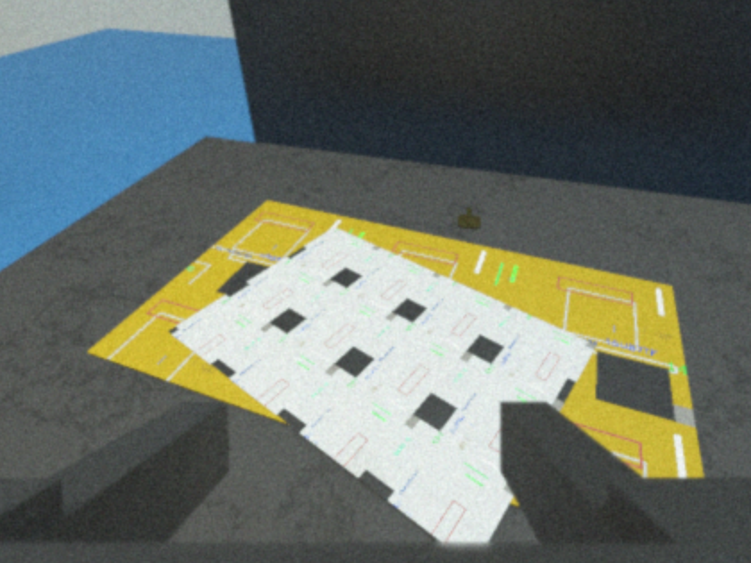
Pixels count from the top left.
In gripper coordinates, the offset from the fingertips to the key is 96 mm to the right, 120 mm up and 387 mm forward.
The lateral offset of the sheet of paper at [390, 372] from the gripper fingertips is 6 mm to the right.
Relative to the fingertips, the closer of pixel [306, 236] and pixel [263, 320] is pixel [263, 320].
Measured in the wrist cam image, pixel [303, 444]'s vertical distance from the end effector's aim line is 63 mm down.
